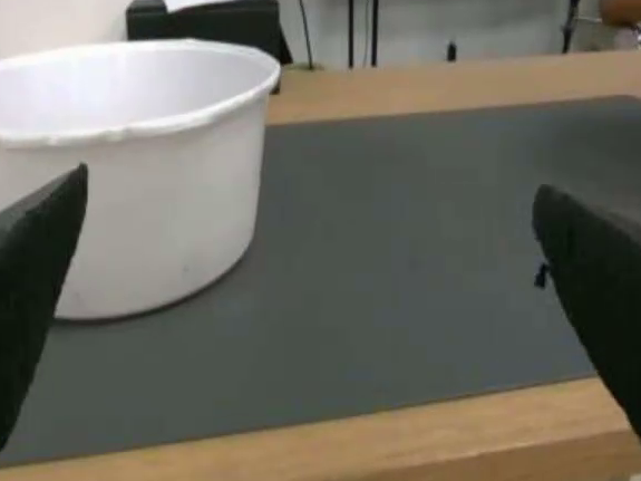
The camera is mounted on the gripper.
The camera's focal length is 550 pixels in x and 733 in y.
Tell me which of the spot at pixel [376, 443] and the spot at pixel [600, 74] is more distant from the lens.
The spot at pixel [600, 74].

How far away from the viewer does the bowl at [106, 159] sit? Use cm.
About 26.5 cm.

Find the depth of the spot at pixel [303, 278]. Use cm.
About 35.1 cm.

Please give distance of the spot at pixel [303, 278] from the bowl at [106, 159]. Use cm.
About 13.9 cm.

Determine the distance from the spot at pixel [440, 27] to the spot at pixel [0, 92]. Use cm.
About 304.6 cm.

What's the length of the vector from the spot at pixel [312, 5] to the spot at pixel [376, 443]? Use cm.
About 289.3 cm.

